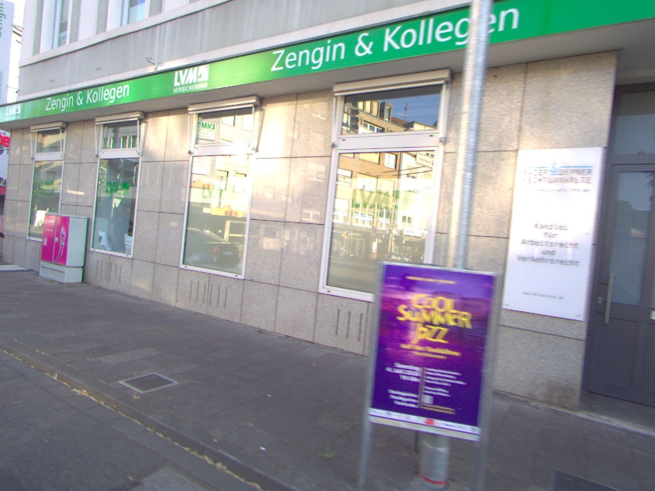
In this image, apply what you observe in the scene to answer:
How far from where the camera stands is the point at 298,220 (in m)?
5.52

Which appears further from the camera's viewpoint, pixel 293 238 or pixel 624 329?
pixel 293 238

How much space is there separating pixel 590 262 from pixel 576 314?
49cm

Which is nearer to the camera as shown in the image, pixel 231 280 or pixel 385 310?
pixel 385 310

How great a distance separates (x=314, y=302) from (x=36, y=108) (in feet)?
25.9

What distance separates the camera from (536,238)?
13.2 feet

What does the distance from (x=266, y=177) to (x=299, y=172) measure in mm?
569

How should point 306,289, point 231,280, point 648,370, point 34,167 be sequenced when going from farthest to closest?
point 34,167
point 231,280
point 306,289
point 648,370

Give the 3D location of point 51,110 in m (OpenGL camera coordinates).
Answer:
(-5.68, 2.68, -8.42)

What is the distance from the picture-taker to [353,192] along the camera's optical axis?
210 inches

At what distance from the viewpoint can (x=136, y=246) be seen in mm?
7416

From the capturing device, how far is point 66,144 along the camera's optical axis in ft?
29.3

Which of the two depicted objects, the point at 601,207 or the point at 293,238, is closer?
the point at 601,207

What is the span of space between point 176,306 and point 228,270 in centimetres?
119

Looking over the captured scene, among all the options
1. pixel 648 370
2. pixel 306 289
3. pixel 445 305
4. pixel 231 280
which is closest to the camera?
pixel 445 305

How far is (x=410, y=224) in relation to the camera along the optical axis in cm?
468

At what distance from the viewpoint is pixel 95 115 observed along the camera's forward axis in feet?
26.3

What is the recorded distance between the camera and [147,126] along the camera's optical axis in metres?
7.40

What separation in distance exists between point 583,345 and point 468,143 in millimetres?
2547

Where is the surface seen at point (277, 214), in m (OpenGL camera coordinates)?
(-0.71, 0.42, -5.74)

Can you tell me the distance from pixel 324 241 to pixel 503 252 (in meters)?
2.17

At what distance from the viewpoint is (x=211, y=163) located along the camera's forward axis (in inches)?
281

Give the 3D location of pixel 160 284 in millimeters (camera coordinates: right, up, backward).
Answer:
(-2902, -645, -7007)
